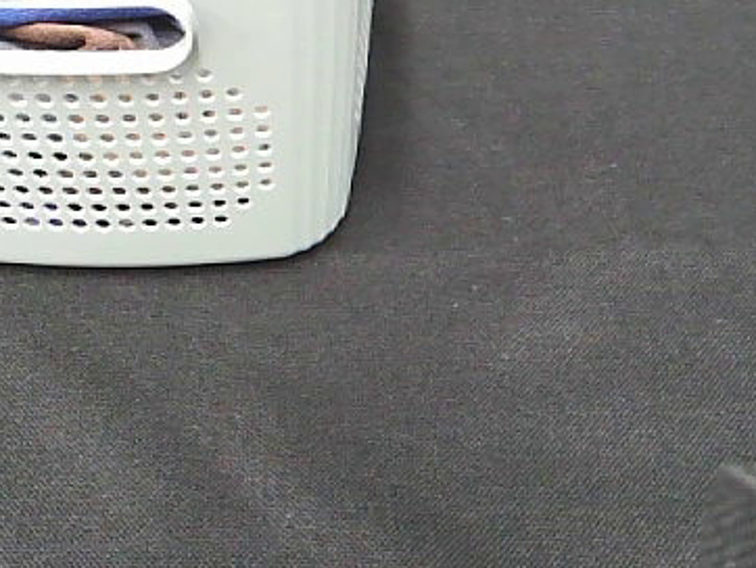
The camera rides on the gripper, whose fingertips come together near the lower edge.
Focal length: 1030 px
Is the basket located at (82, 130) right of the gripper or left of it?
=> I'd say left.
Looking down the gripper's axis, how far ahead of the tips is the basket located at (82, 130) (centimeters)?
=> 29.4 centimeters in the pointing direction.
